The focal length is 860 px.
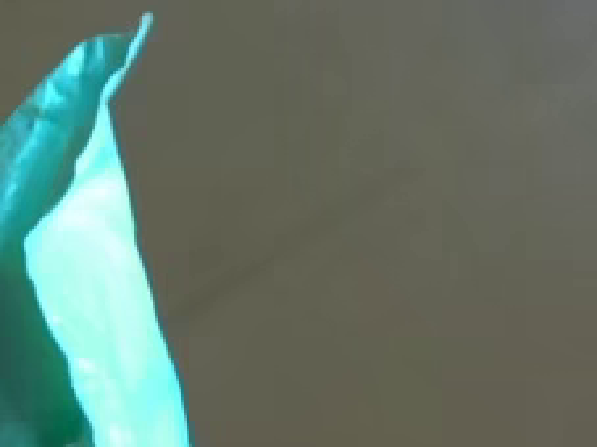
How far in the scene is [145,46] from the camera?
0.285 m

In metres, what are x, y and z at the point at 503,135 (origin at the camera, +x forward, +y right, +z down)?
(0.291, 0.061, -0.027)

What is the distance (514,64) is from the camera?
28.4 centimetres

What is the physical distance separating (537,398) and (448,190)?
3.27 inches

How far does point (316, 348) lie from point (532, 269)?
0.076 m

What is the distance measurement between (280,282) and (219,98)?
0.224 ft

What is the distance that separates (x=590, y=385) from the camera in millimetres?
317

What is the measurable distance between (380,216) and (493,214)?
0.035 meters

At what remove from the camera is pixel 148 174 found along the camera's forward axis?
0.299m

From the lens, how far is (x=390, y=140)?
0.293 meters

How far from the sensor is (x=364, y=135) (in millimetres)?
292

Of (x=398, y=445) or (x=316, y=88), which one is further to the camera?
(x=398, y=445)

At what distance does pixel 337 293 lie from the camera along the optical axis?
1.018ft

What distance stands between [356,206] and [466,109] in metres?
0.045

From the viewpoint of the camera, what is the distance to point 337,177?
29.7 cm

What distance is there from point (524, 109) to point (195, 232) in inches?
4.37

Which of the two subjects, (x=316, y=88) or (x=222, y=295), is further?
(x=222, y=295)

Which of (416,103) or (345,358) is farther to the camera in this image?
(345,358)

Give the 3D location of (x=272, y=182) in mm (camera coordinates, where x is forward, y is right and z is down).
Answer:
(298, -10, -14)

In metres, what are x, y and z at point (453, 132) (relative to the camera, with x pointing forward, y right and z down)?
(0.291, 0.047, -0.028)

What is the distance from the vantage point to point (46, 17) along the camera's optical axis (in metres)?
0.283
